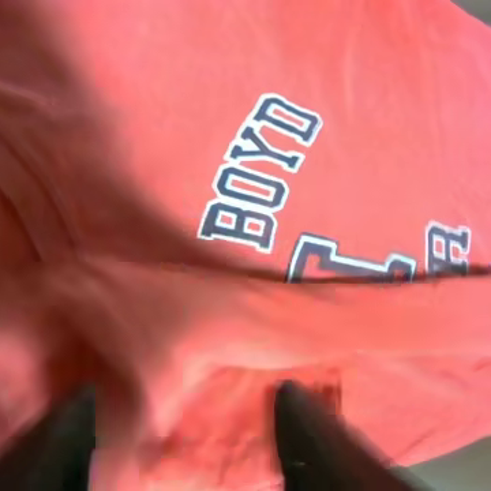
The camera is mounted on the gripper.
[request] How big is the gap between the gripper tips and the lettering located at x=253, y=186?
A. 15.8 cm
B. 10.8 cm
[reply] A.
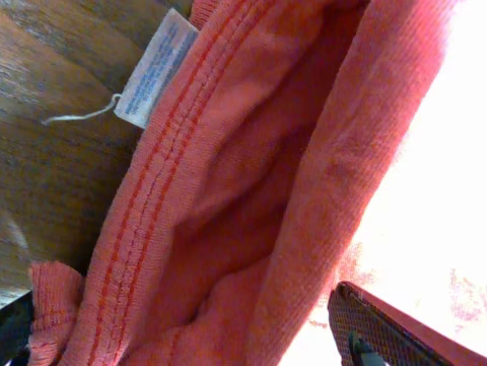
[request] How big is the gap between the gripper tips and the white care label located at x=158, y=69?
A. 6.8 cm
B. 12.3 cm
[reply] A.
